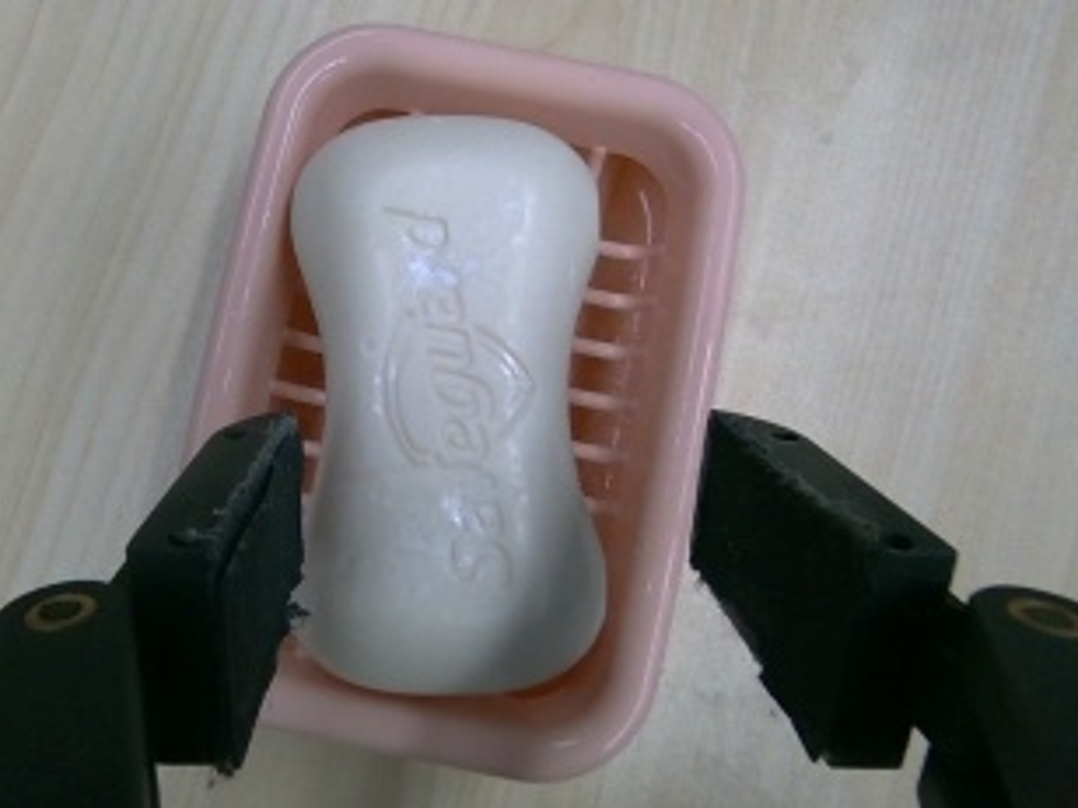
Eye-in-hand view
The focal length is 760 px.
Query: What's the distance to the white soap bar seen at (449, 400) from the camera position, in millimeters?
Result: That's 112 mm.
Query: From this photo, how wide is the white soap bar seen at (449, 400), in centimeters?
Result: Close to 3.7 cm.
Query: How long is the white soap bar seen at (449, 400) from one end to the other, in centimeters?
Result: 9.0 cm.
